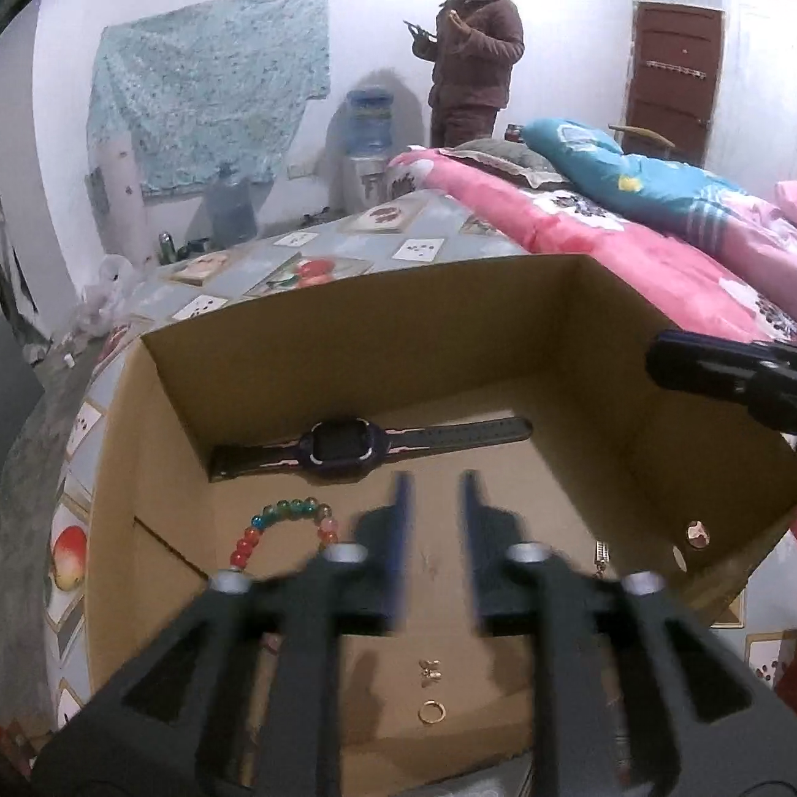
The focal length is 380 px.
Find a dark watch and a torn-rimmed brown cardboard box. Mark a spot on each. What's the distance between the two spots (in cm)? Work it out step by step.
Dark watch: pixel (347, 446), depth ≈ 23.6 cm
Torn-rimmed brown cardboard box: pixel (623, 463), depth ≈ 24.8 cm
Difference across the image ≈ 19.5 cm
Depth difference = 24.8 - 23.6 = 1.2 cm
Straight-line distance = √(difference across the image² + depth difference²) = √(19.5² + 1.2²) = 19.5 cm
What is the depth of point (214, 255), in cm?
49.1
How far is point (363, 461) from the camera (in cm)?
23.2
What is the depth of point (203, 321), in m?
0.177
